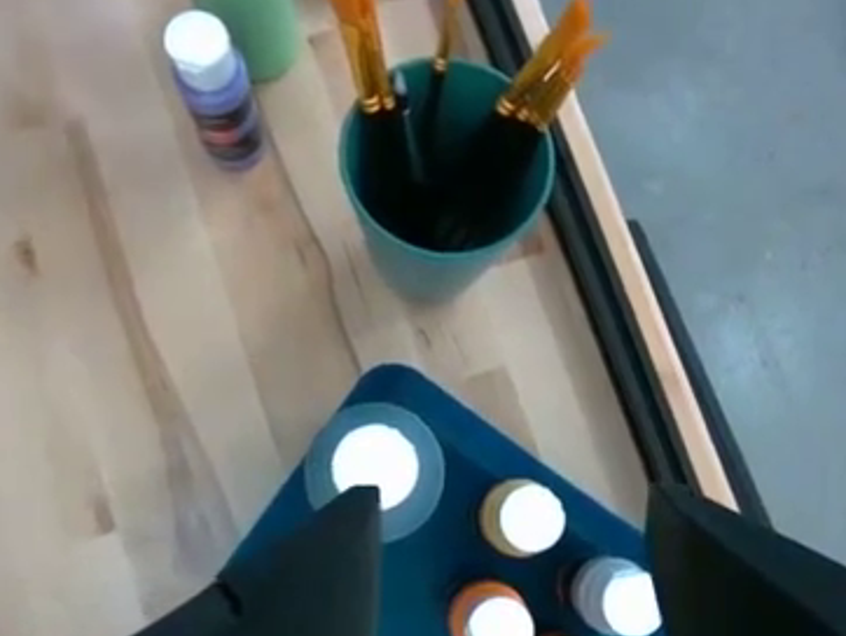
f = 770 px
### Which horizontal direction in the frame leads the round teal cup at x=454, y=270 to the taller green bottle at x=272, y=29?
Left

### Against the round teal cup at x=454, y=270, is the small purple bottle at x=211, y=73 positioned right or left in this shot?
Left

### To get to the round teal cup at x=454, y=270, what vertical direction in the photo does the taller green bottle at x=272, y=29 need to move in?
Down

### As seen in the frame, should the small purple bottle at x=211, y=73 be carried up or down to reach the round teal cup at x=454, y=270?
Down

